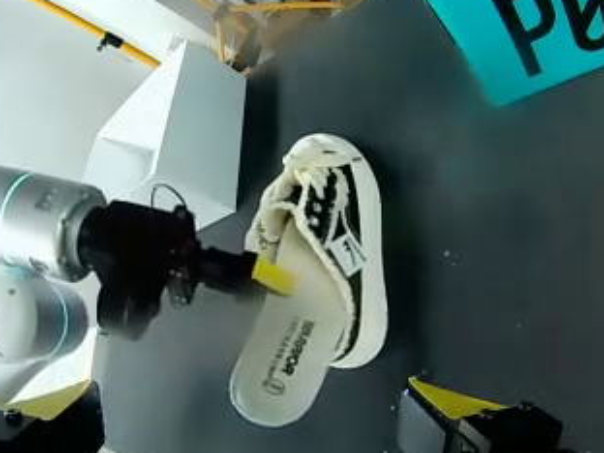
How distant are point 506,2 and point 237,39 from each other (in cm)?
226.0

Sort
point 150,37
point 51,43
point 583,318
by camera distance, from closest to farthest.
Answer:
point 583,318 < point 51,43 < point 150,37

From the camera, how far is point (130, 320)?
300 mm

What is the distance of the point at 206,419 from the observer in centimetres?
48.1

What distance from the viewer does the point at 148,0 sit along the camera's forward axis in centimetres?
193.6

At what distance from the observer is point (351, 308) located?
33.0cm

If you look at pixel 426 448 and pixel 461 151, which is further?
pixel 461 151

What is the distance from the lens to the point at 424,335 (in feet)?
1.106

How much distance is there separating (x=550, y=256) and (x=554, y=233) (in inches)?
0.77

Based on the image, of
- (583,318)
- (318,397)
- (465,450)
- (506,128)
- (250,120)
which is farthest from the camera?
(250,120)

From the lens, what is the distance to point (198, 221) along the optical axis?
0.619 m

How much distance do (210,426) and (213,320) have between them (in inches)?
5.81

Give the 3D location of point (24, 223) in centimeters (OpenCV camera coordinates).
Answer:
(-25.0, -0.5, 30.8)

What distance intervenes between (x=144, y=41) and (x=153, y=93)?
5.871ft

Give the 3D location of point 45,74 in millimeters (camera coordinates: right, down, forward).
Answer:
(-1210, -760, 1589)

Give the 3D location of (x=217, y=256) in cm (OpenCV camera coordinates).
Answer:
(-7.3, 2.6, 34.7)

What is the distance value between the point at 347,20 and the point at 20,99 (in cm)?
163.6

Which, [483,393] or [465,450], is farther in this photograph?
[483,393]

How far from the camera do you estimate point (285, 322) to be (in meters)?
0.321

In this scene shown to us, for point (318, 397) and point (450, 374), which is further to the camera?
point (318, 397)

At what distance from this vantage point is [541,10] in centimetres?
25.0

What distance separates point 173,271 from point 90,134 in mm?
1734

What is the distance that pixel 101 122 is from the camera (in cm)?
179.5
